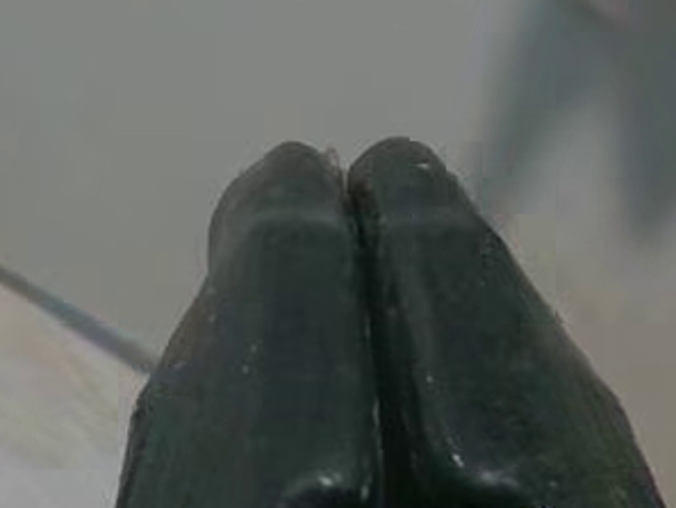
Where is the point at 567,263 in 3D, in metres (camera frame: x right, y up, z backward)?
(0.033, -0.001, -0.140)

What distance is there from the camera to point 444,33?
137 mm

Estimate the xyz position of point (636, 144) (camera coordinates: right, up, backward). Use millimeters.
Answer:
(40, 15, -128)

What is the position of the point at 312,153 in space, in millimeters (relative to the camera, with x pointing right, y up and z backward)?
(-3, 10, -96)

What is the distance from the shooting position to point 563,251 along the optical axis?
14.0 centimetres

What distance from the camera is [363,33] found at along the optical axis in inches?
5.68

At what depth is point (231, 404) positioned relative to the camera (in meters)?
0.062

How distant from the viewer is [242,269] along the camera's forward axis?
0.235 feet

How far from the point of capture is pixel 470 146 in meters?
0.142

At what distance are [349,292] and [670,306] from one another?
7.7 centimetres

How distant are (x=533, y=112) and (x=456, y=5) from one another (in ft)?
0.062

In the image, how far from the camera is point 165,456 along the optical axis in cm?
6.1

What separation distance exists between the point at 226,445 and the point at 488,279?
25 mm

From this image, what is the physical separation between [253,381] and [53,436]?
0.615ft

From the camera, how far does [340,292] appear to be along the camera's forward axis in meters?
0.070

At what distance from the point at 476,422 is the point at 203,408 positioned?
18 mm

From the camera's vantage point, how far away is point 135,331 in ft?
0.662
